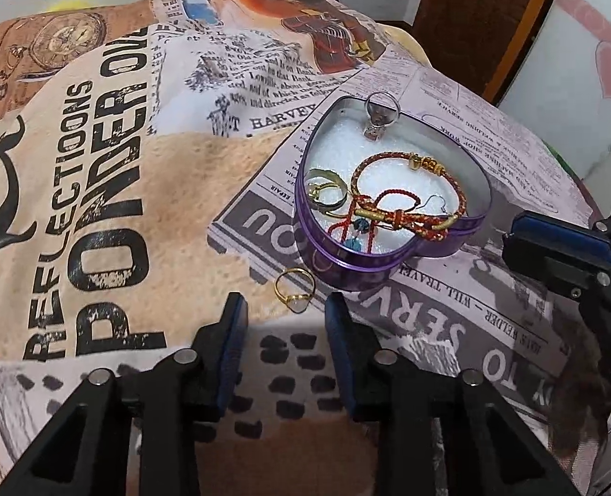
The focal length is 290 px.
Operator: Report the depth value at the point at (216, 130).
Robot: Approx. 15.4 cm
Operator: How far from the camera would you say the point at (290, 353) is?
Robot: Approx. 11.5 cm
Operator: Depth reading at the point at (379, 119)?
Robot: Approx. 15.4 cm
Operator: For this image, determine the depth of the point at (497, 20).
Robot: Approx. 100.5 cm
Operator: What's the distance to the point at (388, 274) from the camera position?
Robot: Approx. 12.4 cm
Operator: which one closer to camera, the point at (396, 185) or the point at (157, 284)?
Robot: The point at (157, 284)
